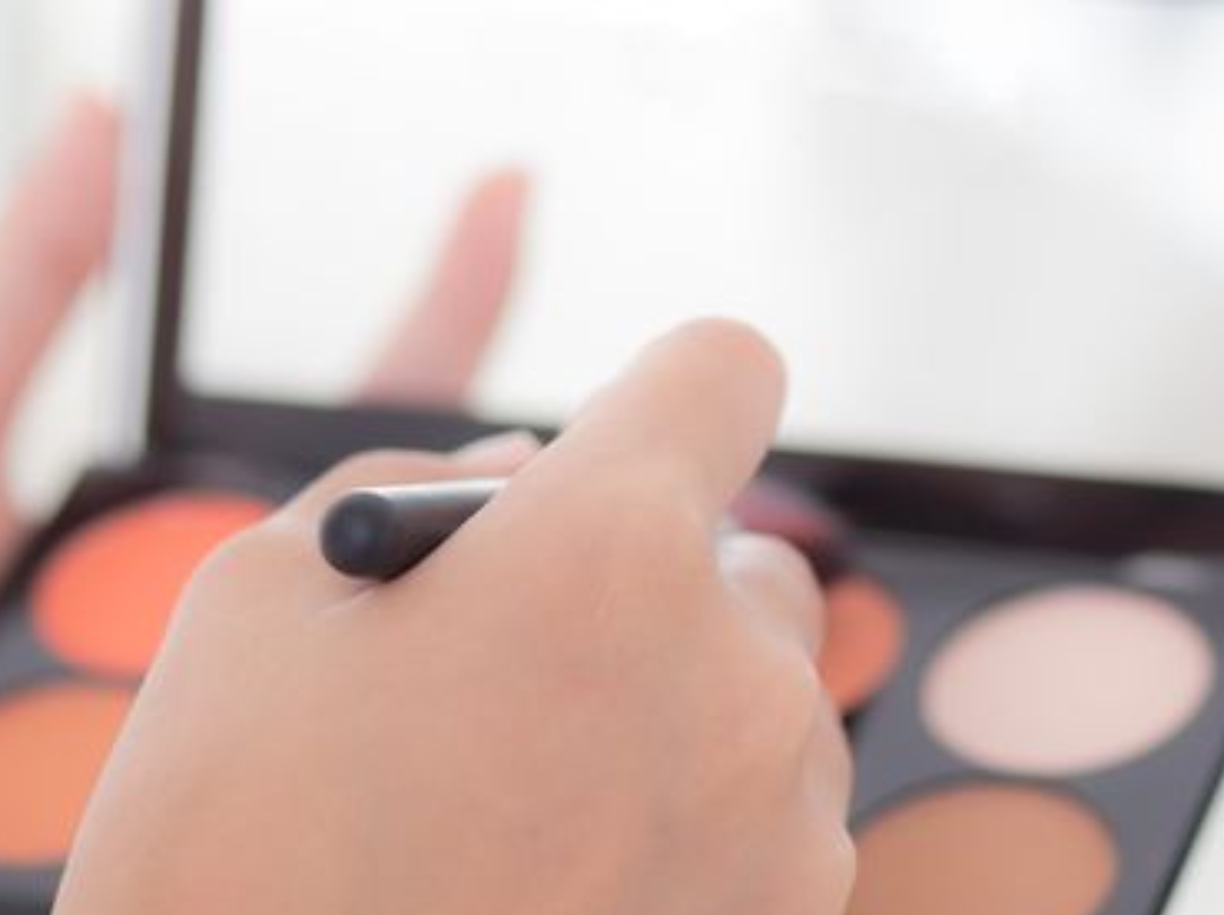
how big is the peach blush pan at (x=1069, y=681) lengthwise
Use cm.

Approximately 3.6 cm.

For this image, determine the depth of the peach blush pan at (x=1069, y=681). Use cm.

Approximately 49.3 cm.

